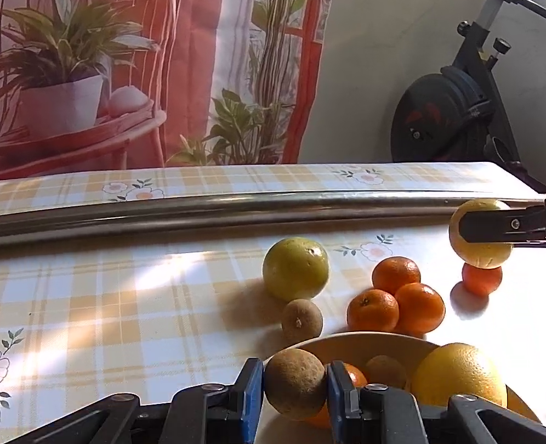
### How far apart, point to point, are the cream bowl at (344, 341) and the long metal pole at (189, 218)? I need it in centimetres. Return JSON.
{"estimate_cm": 17.1}

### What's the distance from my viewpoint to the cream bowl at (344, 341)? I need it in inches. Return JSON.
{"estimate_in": 9.0}

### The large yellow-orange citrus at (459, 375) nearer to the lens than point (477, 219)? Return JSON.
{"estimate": true}

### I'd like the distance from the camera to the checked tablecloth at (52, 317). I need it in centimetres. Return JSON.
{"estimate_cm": 24.3}

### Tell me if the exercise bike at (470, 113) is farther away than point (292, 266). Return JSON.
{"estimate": true}

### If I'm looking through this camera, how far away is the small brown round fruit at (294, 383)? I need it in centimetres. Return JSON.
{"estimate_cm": 12.6}

